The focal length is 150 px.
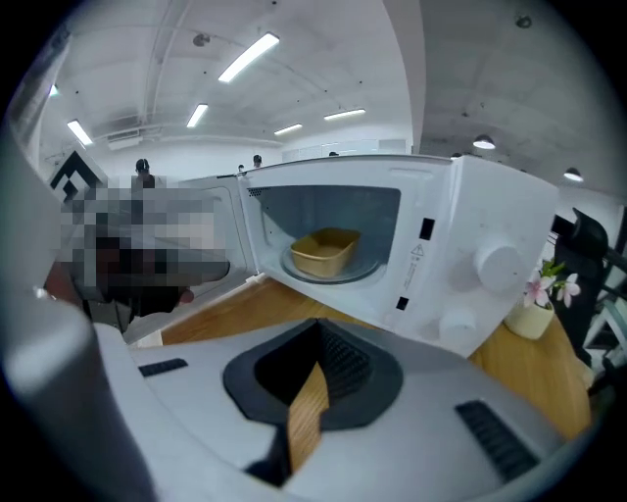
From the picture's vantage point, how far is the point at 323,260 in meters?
0.257

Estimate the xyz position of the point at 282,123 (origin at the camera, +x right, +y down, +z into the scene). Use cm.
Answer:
(-142.3, -501.6, 487.5)

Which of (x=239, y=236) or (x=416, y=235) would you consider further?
(x=239, y=236)

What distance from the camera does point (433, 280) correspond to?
136 mm

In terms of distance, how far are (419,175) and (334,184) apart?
0.298 ft

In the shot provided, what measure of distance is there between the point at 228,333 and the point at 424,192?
1.136ft

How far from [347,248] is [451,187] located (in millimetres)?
199

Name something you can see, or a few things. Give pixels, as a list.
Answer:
- knobs (500, 264)

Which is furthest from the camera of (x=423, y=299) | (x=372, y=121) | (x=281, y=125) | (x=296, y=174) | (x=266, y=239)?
(x=281, y=125)

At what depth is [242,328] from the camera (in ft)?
0.754

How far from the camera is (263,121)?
4.526m

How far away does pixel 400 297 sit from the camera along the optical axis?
170 millimetres

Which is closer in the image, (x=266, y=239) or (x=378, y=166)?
(x=378, y=166)

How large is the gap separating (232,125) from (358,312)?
640.9cm

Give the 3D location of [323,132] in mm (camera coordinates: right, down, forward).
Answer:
(217, -4110, 4557)

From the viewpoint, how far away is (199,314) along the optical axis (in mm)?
245

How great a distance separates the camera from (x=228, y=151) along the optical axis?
4390 mm

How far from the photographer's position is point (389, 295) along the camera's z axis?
17.9cm
